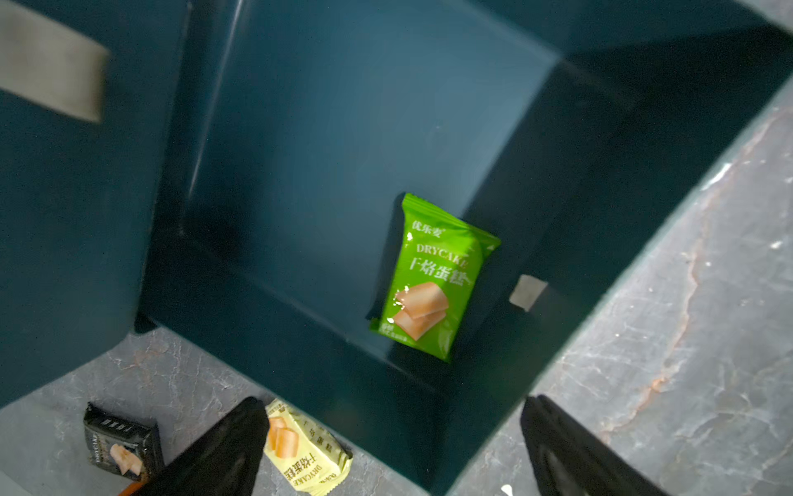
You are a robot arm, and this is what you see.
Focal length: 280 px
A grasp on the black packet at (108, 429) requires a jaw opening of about 4.7 centimeters.
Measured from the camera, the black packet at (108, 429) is 23.5 centimeters away.
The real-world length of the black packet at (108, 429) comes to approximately 6.6 centimeters.
